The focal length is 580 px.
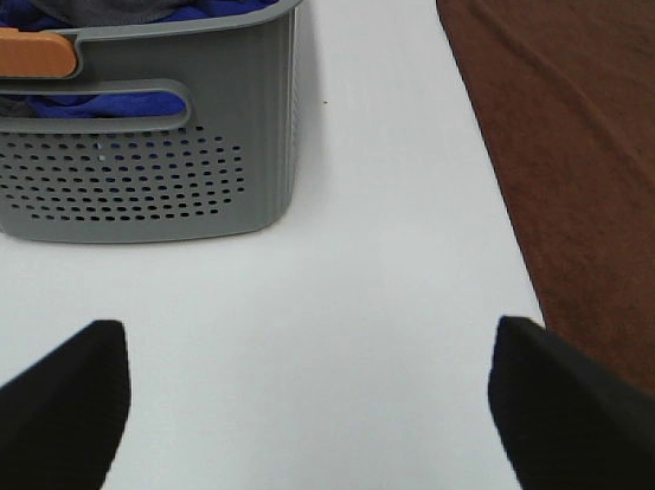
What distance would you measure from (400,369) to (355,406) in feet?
0.128

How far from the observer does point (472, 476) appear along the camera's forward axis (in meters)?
0.350

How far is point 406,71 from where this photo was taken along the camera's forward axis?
1.915ft

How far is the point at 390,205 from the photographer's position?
47.4 cm

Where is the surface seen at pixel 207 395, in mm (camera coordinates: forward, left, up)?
(373, 75, -94)

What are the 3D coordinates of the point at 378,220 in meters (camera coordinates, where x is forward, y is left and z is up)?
(0.464, -0.040, 0.019)

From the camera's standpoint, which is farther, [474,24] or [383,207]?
[474,24]

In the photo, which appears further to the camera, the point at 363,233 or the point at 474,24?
the point at 474,24

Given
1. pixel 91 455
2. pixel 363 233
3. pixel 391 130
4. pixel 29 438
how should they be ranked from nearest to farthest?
pixel 29 438 < pixel 91 455 < pixel 363 233 < pixel 391 130

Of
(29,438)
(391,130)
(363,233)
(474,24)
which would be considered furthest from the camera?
(474,24)

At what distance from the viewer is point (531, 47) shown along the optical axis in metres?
0.603

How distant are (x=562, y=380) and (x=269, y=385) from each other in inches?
11.83

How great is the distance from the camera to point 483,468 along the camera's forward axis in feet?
1.159

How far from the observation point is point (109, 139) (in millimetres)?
343

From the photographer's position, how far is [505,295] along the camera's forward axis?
0.426 meters

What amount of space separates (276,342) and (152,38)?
0.209m

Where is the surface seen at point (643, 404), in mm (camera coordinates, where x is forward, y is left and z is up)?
(88, -45, -23)

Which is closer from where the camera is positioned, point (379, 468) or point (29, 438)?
point (29, 438)

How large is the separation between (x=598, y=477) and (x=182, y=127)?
30.5 centimetres

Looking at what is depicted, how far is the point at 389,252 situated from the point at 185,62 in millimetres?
214

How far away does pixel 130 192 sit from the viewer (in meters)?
0.385

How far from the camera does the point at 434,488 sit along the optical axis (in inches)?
13.60

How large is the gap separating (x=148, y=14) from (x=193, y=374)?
311mm
